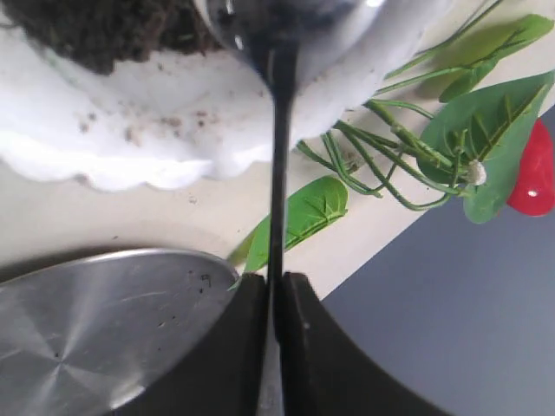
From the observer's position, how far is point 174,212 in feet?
0.798

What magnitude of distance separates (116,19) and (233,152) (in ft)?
0.125

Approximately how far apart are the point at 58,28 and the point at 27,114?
0.025 metres

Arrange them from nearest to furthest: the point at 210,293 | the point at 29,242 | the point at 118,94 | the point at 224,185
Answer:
the point at 118,94 → the point at 29,242 → the point at 224,185 → the point at 210,293

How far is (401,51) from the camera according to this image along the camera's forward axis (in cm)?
10.5

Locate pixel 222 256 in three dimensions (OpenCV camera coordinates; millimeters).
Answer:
(-39, 49, 310)

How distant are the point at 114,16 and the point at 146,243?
0.567 feet

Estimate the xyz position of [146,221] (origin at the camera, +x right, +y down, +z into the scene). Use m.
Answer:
(-0.071, 0.017, 0.234)

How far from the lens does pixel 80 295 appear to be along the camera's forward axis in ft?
0.804

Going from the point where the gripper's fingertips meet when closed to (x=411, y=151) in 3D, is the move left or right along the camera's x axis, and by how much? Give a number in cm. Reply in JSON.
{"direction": "right", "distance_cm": 6.2}

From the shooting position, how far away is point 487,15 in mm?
285

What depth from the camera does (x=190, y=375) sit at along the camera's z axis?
0.070 m

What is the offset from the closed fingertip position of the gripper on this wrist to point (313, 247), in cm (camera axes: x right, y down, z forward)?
(3.5, 2.1, 27.1)

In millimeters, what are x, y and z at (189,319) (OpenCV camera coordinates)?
(-70, 104, 345)

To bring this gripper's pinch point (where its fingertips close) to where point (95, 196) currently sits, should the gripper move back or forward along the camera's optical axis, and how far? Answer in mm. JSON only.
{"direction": "forward", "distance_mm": 81}

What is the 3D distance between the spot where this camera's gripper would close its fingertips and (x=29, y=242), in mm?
137

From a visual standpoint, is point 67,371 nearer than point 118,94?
No

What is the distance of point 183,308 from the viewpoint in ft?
1.072

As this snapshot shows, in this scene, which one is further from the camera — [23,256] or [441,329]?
[441,329]

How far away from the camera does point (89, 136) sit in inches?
3.19

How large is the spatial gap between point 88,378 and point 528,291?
1.940 ft

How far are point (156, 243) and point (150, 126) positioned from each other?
6.83 inches

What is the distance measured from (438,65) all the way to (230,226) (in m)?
0.178

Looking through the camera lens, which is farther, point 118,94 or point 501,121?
point 501,121

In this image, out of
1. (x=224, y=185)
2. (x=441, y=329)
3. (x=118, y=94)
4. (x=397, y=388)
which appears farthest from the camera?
(x=441, y=329)

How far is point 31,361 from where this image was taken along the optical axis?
0.265 m

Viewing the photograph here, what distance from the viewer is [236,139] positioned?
3.93 inches
